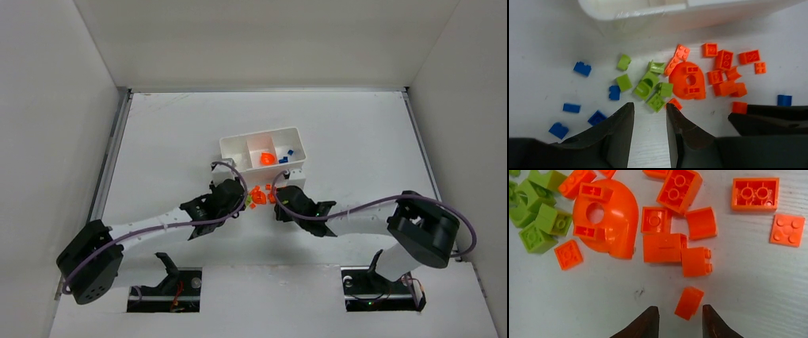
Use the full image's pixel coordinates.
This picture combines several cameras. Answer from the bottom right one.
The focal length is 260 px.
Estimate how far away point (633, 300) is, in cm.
16.7
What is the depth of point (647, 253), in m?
0.147
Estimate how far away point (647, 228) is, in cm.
15.5
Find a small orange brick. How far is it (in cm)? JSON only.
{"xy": [688, 303], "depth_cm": 14.5}
